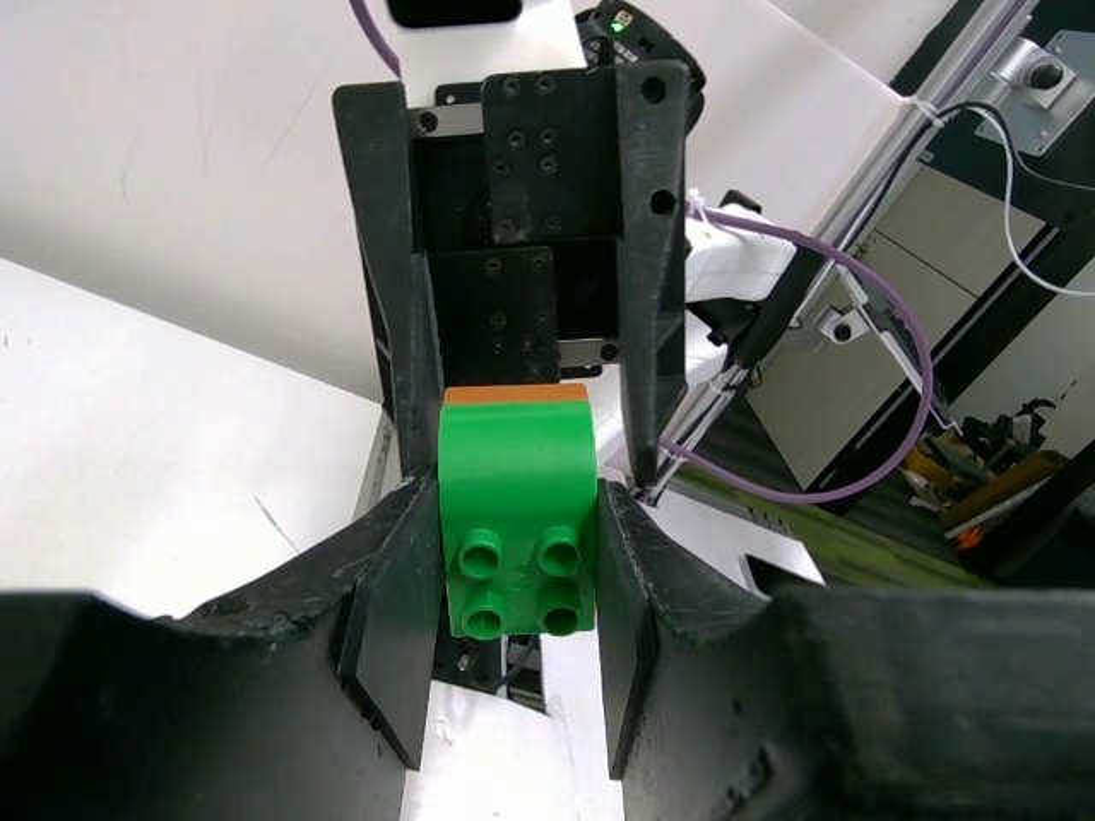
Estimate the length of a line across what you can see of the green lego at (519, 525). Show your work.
Physical size ~ 5.3 cm
Endpoints: (514, 386), (523, 632)
Apparent size = sqrt((523 - 514)**2 + (632 - 386)**2) = 246 px
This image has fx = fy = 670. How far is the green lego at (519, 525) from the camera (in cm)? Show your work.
Distance from the camera = focal length * physical size / apparent size = 670 * 5.3 / 246 = 14.4 cm
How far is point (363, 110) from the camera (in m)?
0.190
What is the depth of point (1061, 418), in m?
3.514
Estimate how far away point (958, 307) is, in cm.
305.8
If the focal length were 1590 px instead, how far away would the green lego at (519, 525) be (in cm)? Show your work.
Distance from the camera = focal length * physical size / apparent size = 1590 * 5.3 / 246 = 34.3 cm
